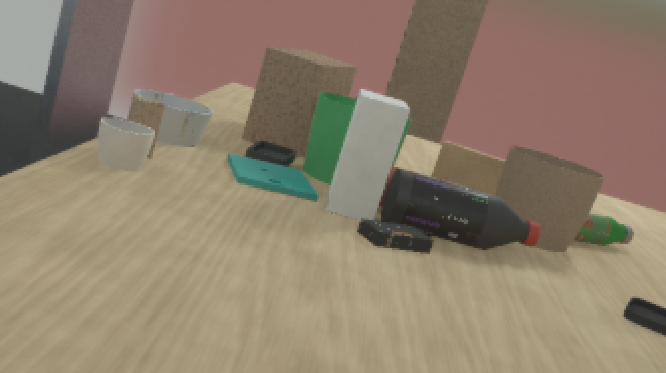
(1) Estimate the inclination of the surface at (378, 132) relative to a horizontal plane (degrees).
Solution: 90
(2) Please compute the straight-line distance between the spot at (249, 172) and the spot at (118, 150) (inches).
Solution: 7.4
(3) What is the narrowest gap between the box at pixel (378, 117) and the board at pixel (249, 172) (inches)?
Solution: 0.5
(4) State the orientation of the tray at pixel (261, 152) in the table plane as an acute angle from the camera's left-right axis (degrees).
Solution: 83
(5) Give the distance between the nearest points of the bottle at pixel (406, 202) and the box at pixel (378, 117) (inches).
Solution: 0.4
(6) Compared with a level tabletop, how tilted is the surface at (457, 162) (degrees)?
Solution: 90
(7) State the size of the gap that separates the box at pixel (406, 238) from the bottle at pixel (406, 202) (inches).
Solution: 0.8
